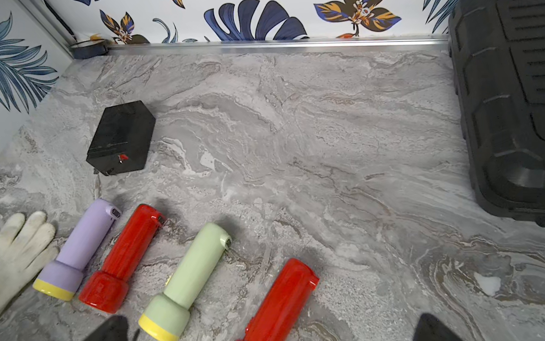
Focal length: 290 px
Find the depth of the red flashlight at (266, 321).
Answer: 28 centimeters
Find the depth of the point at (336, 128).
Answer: 41 centimeters
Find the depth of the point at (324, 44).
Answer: 51 centimeters
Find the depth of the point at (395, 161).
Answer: 36 centimeters
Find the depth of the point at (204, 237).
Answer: 34 centimeters
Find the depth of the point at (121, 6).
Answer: 62 centimeters
